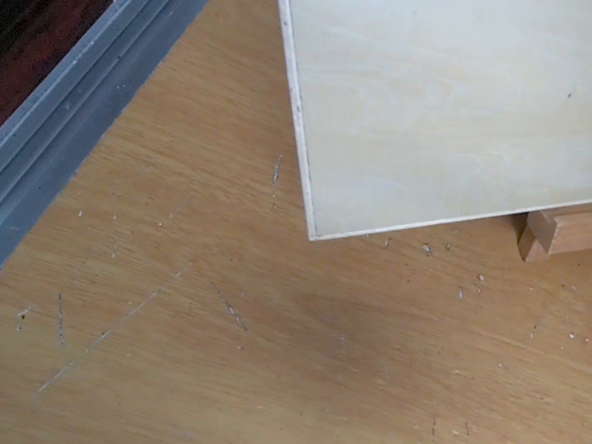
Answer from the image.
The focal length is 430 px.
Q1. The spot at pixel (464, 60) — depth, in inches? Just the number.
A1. 6.4

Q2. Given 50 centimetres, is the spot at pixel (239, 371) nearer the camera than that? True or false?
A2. True

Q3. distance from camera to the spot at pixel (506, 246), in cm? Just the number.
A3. 25.5

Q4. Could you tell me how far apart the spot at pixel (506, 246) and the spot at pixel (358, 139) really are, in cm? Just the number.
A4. 14.1

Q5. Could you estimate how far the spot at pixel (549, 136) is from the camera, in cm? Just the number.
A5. 18.4

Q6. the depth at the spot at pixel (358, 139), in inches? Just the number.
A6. 7.0

